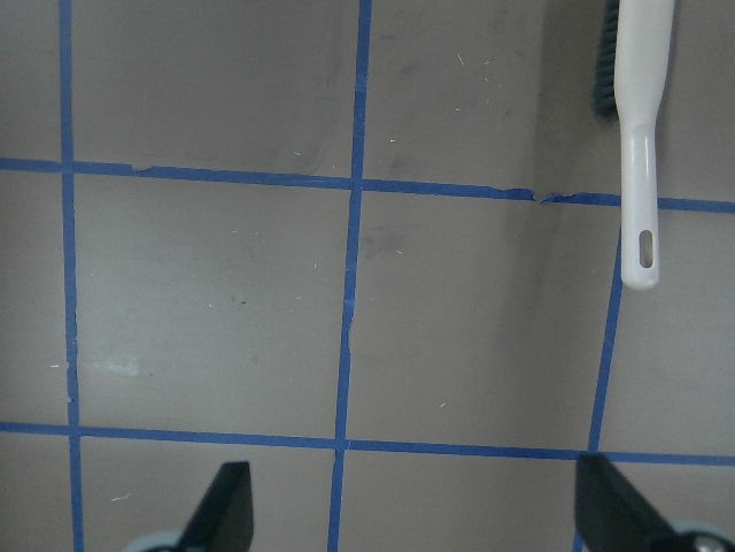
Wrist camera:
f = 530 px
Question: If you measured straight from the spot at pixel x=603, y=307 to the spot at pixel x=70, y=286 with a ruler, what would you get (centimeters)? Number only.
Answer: 47.2

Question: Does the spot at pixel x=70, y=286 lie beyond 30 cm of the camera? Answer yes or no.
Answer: Yes.

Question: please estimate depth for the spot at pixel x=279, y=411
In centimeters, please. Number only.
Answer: 49.0

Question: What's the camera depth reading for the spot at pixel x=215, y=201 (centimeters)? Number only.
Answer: 45.5

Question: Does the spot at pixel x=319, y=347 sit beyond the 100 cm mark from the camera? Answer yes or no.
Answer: No.

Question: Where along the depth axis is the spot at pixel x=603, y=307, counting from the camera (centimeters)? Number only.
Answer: 47.8

